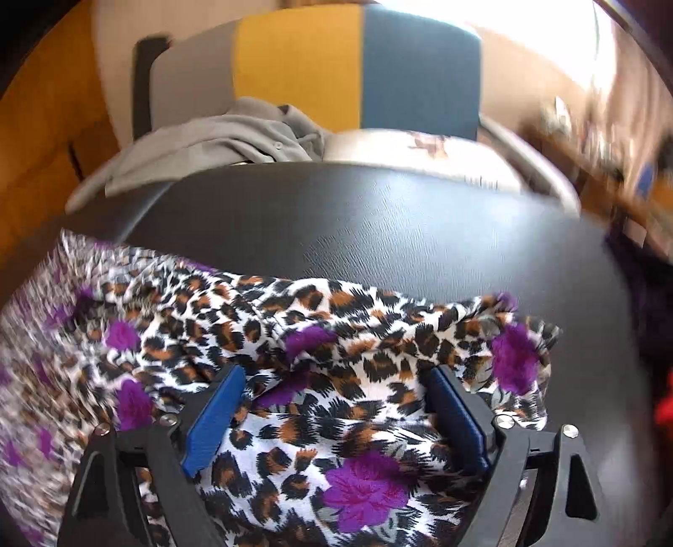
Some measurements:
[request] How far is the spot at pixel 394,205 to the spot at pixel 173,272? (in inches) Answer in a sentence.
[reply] I get 7.3 in.
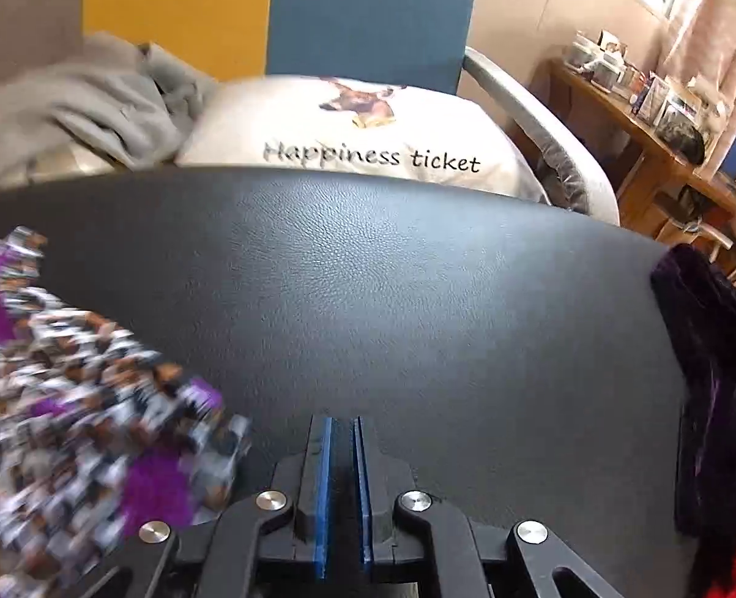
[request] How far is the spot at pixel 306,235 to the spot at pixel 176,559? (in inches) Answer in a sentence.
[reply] I get 6.9 in.
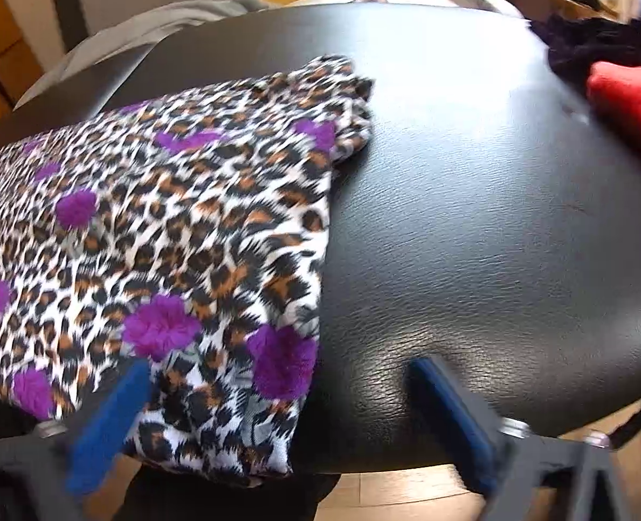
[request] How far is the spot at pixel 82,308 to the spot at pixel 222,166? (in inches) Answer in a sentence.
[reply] I get 3.8 in.
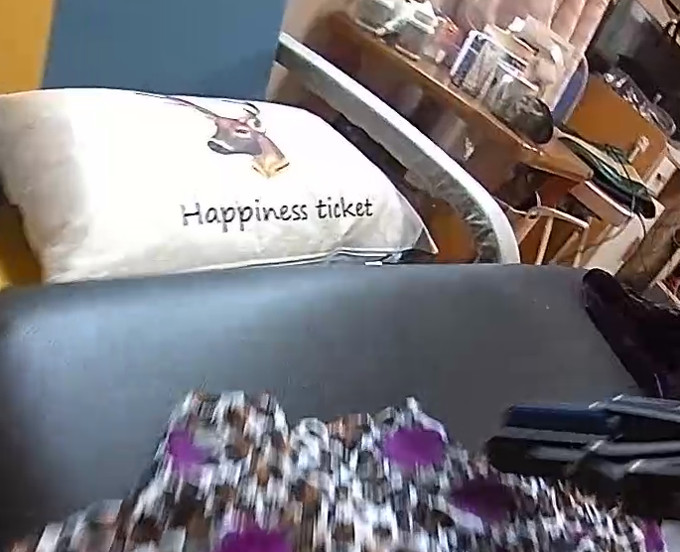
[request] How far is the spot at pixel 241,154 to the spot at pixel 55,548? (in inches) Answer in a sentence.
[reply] I get 20.6 in.
